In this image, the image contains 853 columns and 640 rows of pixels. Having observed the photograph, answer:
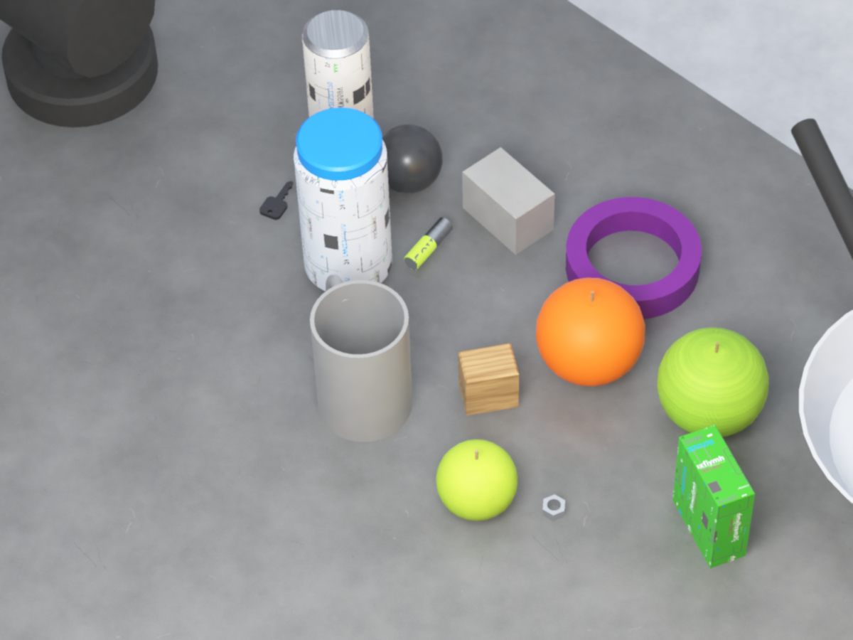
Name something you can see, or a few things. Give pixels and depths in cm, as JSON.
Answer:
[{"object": "key", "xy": [276, 203], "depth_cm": 200.3}]

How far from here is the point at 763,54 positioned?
115.53 inches

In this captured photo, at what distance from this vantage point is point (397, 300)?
181.0 cm

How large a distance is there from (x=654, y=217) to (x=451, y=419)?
24.5 cm

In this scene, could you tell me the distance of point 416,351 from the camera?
1.910m

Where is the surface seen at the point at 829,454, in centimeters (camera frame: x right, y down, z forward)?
(30.2, 10.1, 183.0)

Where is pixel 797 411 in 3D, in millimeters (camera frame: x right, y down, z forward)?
(284, 70, 1867)

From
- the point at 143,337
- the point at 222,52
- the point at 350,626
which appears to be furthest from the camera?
the point at 222,52

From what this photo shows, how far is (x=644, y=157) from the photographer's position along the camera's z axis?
6.659 feet

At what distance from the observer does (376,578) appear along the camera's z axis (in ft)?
5.850

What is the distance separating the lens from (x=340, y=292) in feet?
5.971

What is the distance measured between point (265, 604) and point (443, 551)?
13.7cm

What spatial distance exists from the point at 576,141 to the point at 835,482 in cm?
41.8

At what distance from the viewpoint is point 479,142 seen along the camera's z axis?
2.044 meters

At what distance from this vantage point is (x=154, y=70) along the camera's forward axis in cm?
208.3

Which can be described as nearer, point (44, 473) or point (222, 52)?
point (44, 473)

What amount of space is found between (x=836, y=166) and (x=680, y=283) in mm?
157

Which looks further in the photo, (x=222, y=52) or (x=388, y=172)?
(x=222, y=52)
